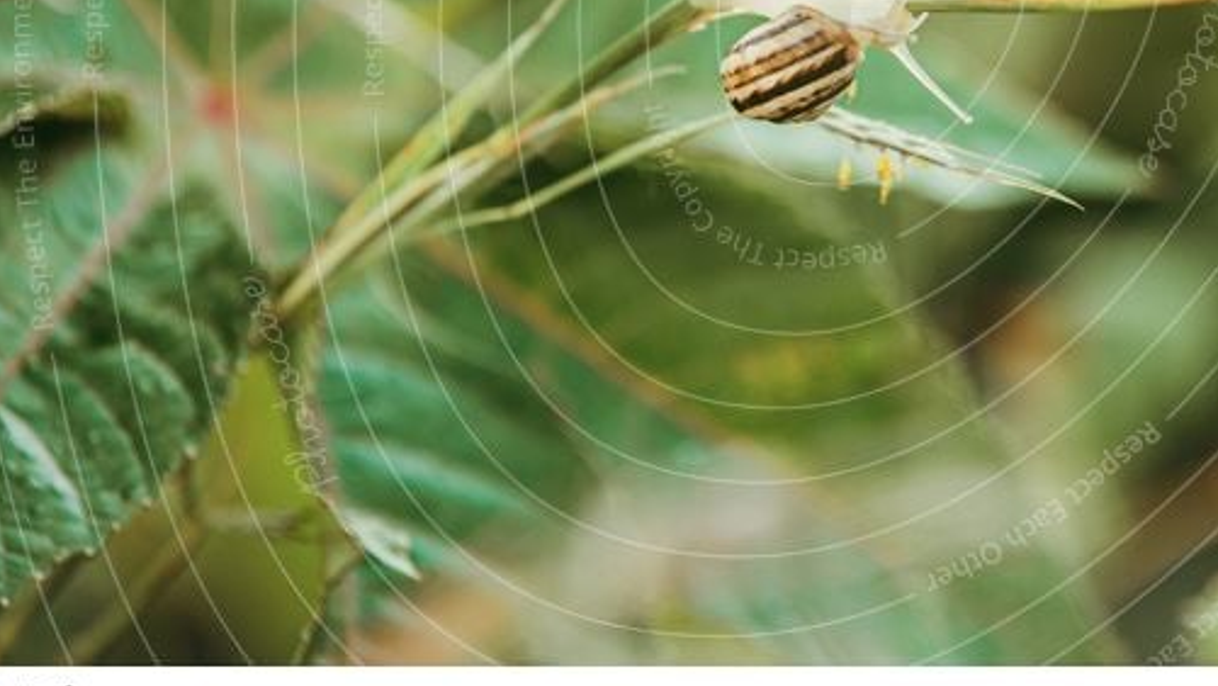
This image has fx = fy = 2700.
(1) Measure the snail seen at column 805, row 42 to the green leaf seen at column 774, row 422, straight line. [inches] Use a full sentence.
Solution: The direct distance between the snail seen at column 805, row 42 and the green leaf seen at column 774, row 422 works out to 2.0 inches.
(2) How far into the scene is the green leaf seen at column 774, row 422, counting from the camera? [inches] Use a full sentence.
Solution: The camera depth at the green leaf seen at column 774, row 422 is 11.4 inches.
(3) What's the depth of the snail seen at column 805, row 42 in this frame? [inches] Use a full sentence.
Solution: Looking through the camera, the snail seen at column 805, row 42 is about 10.3 inches away.
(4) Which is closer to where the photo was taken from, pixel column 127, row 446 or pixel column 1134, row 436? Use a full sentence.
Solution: Of pixel column 127, row 446 and pixel column 1134, row 436, the one in front from the camera's view is pixel column 127, row 446.
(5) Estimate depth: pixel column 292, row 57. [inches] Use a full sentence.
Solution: Judging by eye, pixel column 292, row 57 is 11.5 inches from the camera.
